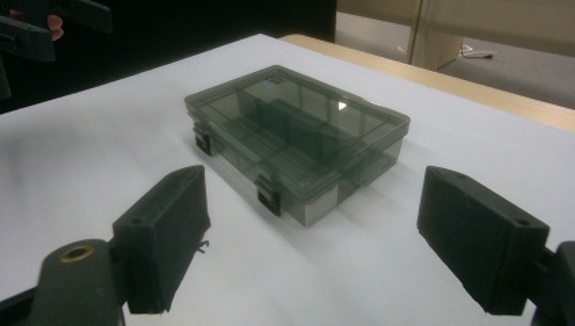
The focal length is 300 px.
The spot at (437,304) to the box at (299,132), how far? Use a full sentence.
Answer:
From the spot at (437,304) to the box at (299,132) it is 18.7 centimetres.
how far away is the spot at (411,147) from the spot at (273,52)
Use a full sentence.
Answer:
Between the spot at (273,52) and the spot at (411,147), the distance is 35.0 centimetres.
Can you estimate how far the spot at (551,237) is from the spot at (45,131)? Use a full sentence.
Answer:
distance from the spot at (45,131) to the spot at (551,237) is roughly 56.0 centimetres
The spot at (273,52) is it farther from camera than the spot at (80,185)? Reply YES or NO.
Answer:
YES
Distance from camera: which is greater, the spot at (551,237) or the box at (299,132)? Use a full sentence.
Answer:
Ranking the spot at (551,237) and the box at (299,132) by depth, the farther comes out as the box at (299,132).
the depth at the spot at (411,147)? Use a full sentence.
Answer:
Seen from the camera, the spot at (411,147) lies at a depth of 31.4 centimetres.
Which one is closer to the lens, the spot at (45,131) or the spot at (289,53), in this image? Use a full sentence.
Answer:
Between the spot at (289,53) and the spot at (45,131), the nearer to the camera turns out to be the spot at (45,131).
